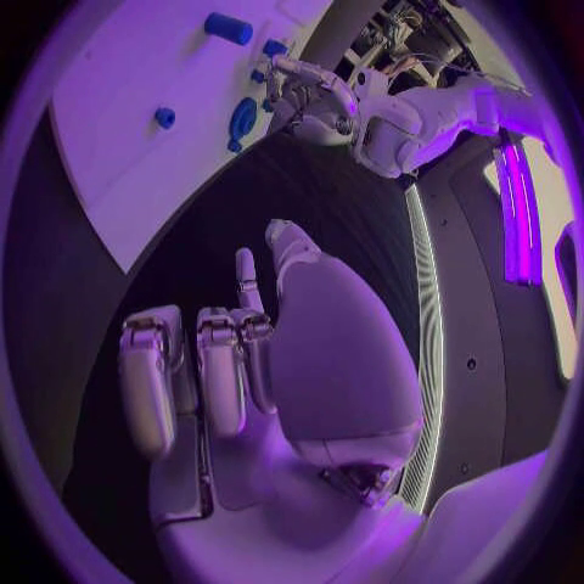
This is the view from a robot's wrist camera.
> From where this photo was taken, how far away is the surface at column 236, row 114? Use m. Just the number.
0.191
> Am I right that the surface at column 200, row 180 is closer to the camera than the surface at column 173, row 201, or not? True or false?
False
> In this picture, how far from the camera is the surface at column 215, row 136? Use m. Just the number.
0.195
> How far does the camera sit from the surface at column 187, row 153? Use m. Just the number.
0.164
